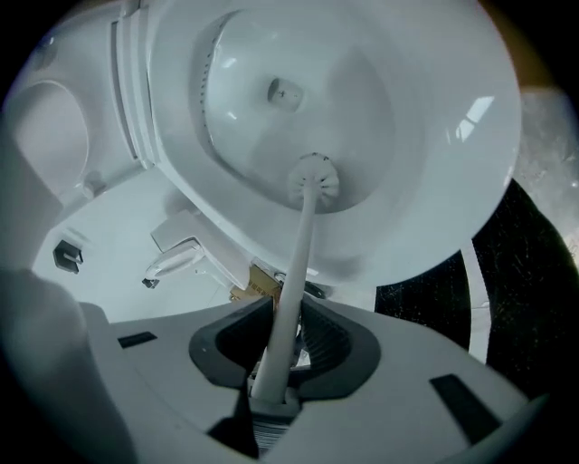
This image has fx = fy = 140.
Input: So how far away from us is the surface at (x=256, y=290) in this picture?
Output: 1.69 m.
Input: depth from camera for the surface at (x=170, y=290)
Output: 2.07 m.
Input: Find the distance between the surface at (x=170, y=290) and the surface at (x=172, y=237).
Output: 2.34 m.
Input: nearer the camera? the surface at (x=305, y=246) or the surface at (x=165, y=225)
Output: The surface at (x=305, y=246).
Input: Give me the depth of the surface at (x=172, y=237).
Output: 0.74 m.
